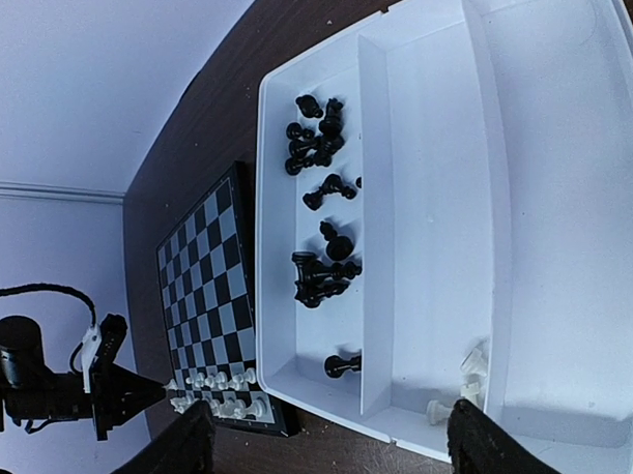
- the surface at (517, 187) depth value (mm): 169
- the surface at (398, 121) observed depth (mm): 228
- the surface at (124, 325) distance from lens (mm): 342
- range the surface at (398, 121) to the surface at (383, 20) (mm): 72
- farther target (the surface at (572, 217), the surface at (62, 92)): surface at (62, 92)
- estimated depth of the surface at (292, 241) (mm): 298
